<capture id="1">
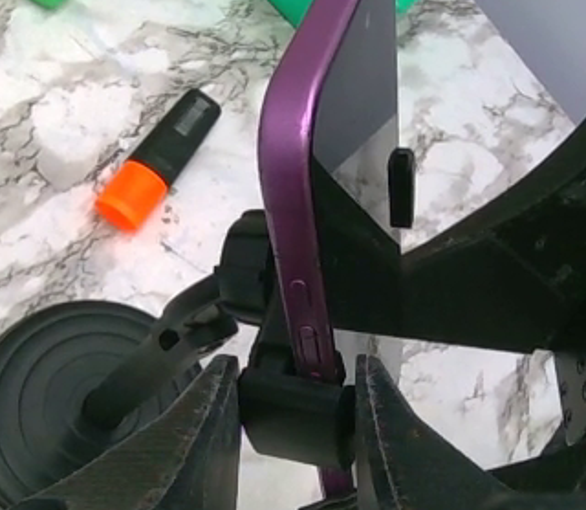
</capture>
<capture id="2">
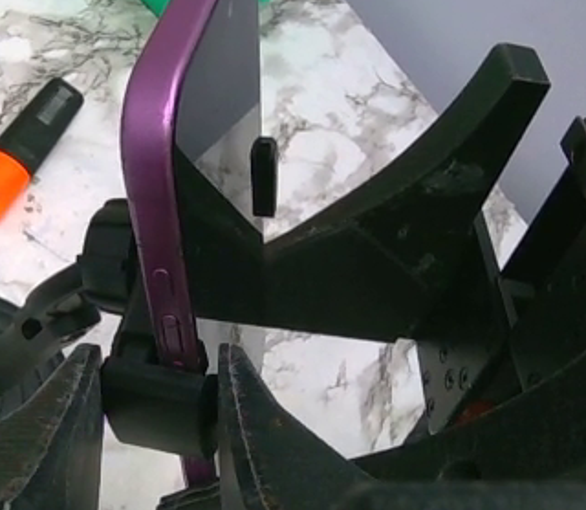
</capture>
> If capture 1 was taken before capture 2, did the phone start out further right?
Yes.
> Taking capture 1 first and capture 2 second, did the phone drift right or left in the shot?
Left.
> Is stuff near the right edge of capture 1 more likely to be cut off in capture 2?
No.
